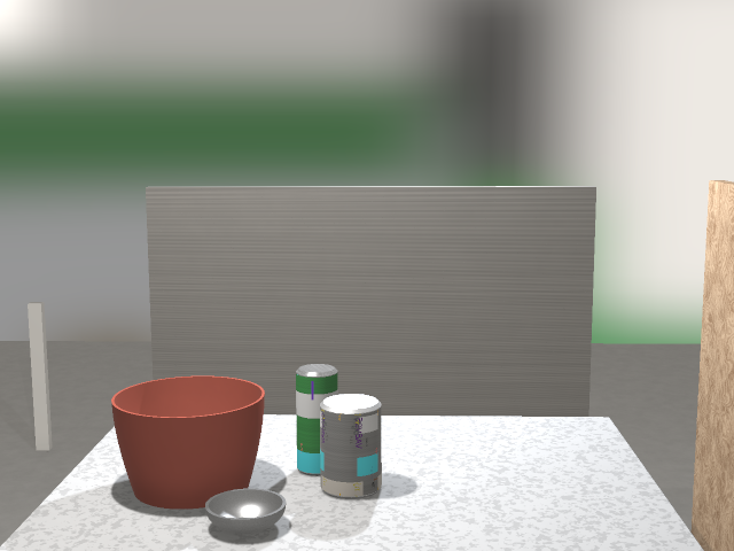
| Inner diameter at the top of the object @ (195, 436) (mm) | 175 |
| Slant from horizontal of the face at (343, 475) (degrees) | 90 |
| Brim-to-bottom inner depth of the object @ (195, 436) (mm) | 110 |
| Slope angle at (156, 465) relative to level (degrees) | 79 |
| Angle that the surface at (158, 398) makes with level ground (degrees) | 84 |
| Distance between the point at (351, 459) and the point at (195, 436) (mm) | 184 |
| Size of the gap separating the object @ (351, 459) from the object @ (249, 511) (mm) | 77 |
